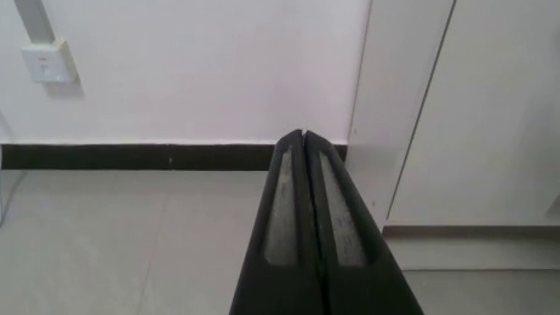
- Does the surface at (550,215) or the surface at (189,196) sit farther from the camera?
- The surface at (189,196).
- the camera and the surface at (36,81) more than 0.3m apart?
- Yes.
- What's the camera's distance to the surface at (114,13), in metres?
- 0.713m.
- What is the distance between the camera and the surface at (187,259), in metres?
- 0.779m.
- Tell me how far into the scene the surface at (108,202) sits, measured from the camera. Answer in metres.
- 0.863m.
